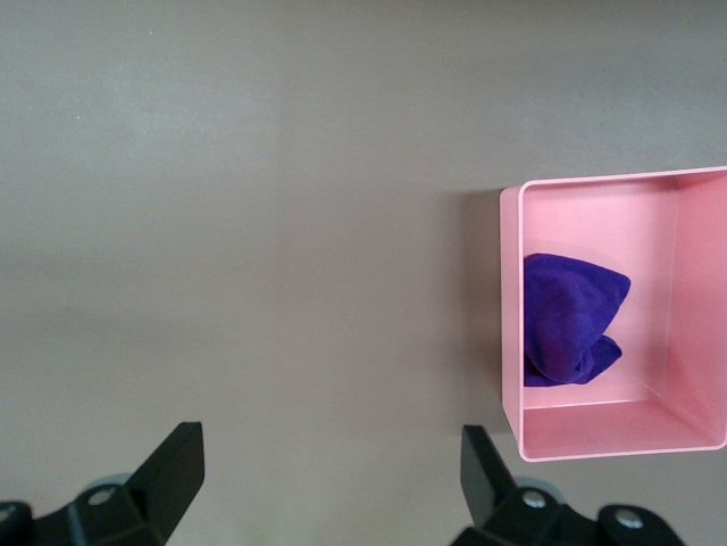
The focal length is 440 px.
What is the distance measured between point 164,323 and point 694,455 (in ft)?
2.49

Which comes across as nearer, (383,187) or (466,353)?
(383,187)

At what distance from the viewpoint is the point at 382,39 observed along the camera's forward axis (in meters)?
0.51

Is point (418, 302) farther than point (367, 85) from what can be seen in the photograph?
Yes

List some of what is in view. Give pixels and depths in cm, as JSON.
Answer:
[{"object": "pink bin", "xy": [510, 296], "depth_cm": 51.6}, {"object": "cloth", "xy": [568, 319], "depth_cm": 51.4}]

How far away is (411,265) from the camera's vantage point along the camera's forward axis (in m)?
0.56

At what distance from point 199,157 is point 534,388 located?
52.9cm

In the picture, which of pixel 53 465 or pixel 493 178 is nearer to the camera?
pixel 493 178

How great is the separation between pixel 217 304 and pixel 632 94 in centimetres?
57.4

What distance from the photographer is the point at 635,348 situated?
0.58 metres

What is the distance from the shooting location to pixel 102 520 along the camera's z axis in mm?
98

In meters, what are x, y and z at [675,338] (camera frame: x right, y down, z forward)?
(0.405, 0.083, 0.571)

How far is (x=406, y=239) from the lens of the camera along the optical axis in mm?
556

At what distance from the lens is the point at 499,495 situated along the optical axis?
112mm

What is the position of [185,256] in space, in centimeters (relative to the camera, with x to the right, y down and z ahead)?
(-23.1, -2.3, 56.2)

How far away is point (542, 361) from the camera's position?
541mm

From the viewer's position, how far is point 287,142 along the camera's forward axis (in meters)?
0.53

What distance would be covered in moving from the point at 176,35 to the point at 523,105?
16.39 inches
